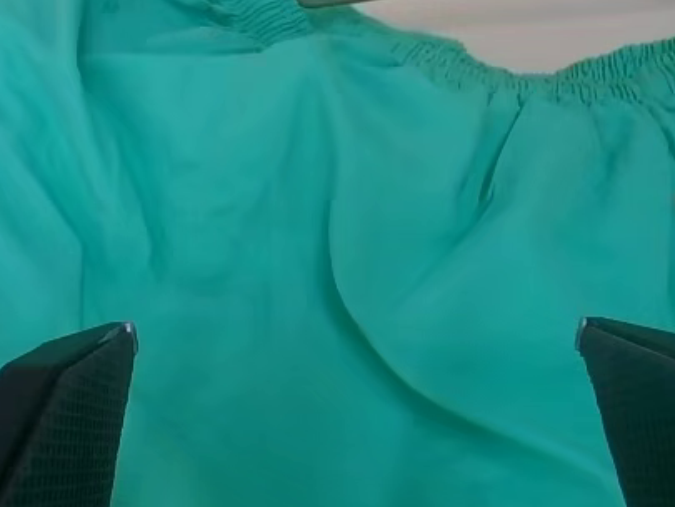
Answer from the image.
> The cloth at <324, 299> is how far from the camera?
19.8 cm.
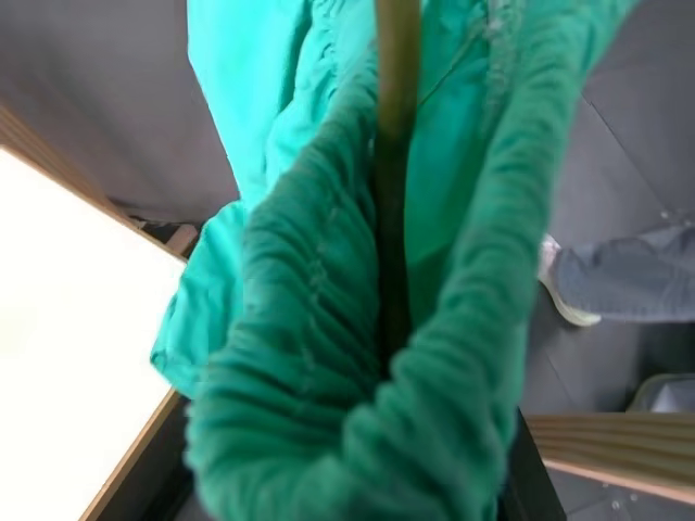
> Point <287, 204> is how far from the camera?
7.0 cm.
